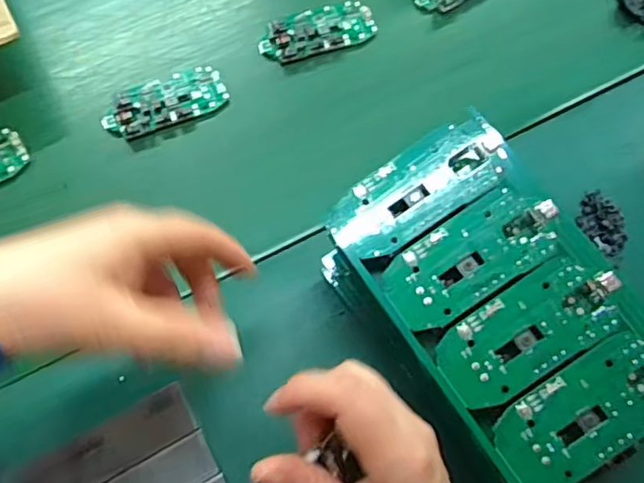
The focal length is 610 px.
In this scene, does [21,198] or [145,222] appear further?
[21,198]

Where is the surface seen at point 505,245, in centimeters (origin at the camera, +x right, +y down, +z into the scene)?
(9.9, 0.2, 33.2)

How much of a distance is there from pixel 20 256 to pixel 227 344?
0.091 meters

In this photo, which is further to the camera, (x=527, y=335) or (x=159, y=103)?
(x=159, y=103)

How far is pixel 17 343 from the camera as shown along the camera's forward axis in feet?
0.772

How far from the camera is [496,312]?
32.3 centimetres

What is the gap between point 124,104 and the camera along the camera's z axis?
483 millimetres

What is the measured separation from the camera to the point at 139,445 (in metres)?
0.384

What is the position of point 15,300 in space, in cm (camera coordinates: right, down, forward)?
(-12.0, 2.3, 23.4)

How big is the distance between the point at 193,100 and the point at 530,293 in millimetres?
308

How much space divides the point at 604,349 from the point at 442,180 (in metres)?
0.121

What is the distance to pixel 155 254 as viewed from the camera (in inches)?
10.98

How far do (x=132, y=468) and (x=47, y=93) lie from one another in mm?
307

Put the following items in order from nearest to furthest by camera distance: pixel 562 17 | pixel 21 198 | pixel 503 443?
pixel 503 443
pixel 21 198
pixel 562 17

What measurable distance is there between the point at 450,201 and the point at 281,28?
0.259 metres

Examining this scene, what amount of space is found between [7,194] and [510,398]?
38.2cm

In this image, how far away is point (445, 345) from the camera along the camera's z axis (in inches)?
12.72

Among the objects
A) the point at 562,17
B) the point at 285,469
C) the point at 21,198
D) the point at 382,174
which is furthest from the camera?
the point at 562,17

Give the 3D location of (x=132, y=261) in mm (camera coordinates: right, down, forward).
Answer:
(-85, 9, 268)

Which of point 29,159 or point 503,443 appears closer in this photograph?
point 503,443

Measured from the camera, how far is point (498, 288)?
1.072ft

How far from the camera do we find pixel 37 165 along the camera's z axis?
467 mm

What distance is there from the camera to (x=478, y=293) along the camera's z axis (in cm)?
32.8
